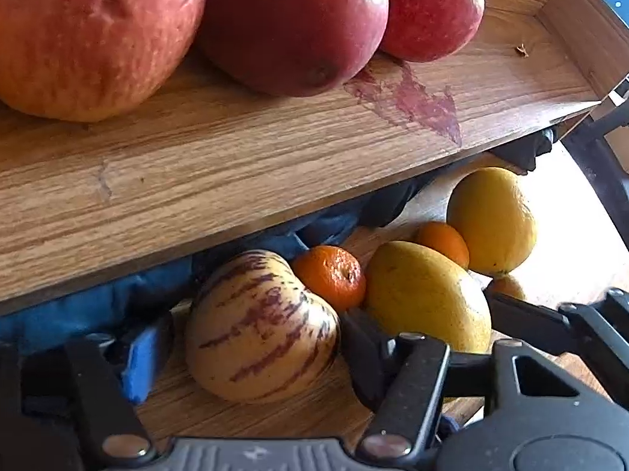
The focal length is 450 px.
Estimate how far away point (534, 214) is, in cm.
21.0
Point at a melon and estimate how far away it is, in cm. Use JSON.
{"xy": [261, 336], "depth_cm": 13.2}
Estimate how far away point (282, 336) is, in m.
0.13
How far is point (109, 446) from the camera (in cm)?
6.0
